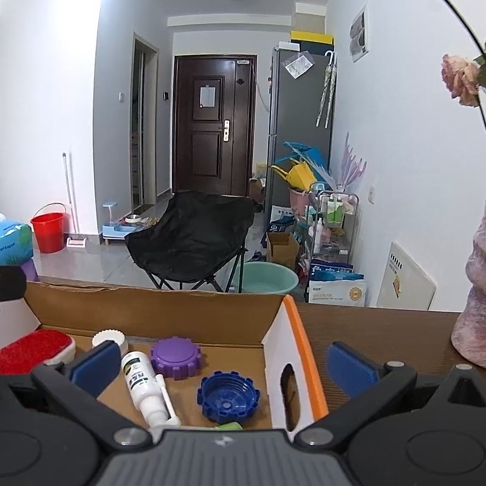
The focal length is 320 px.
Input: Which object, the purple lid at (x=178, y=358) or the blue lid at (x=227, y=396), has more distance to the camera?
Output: the purple lid
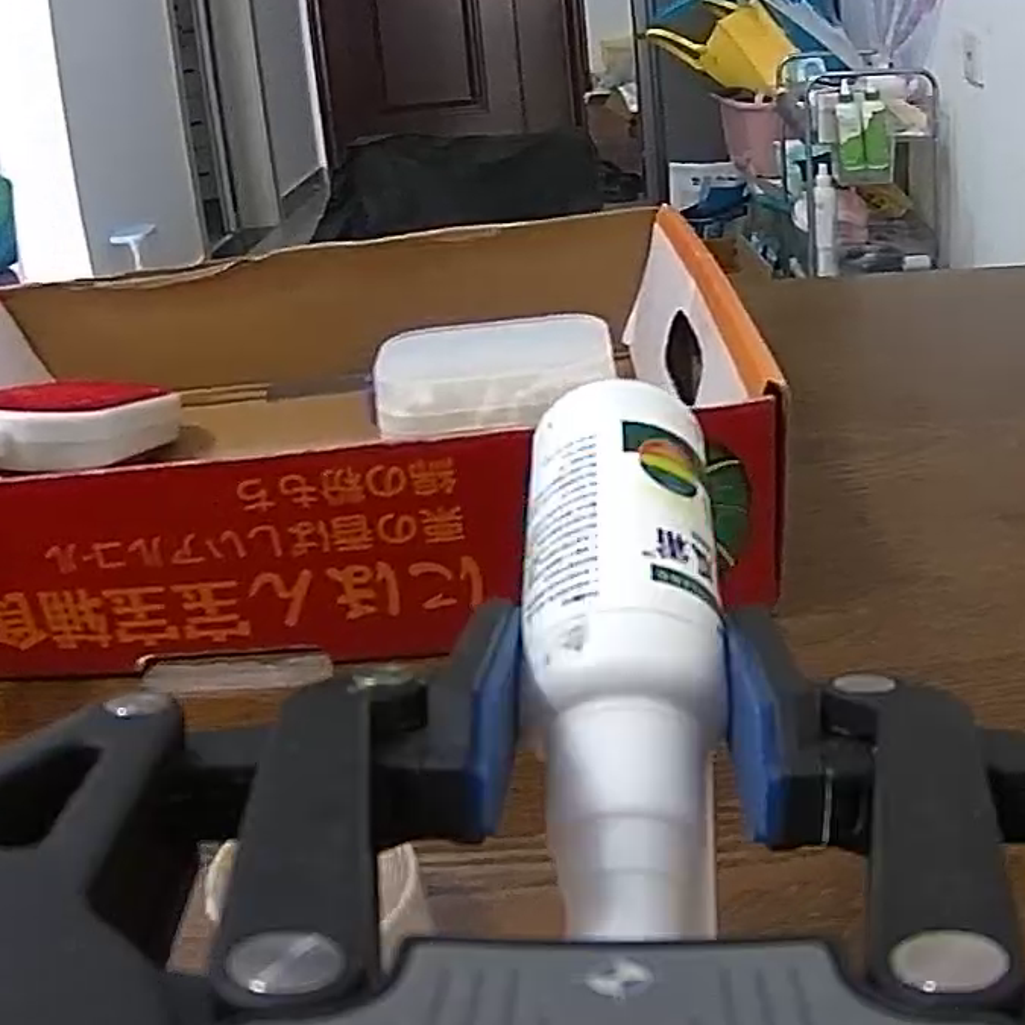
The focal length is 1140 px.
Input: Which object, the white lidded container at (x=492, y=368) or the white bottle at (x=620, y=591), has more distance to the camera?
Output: the white lidded container
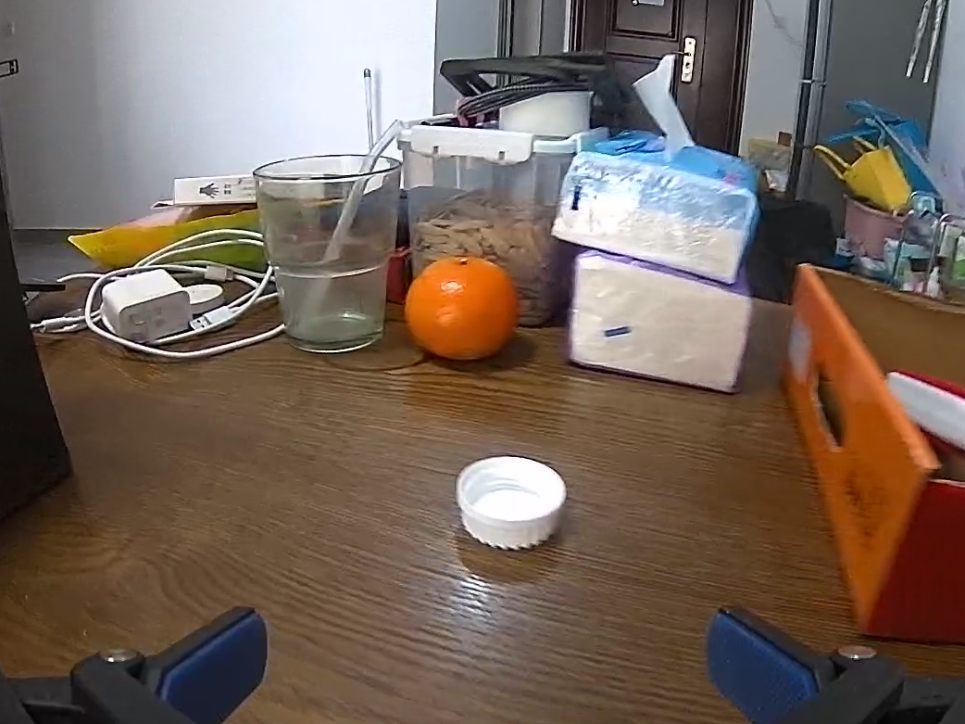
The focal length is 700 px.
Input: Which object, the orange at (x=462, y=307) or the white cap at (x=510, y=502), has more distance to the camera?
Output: the orange
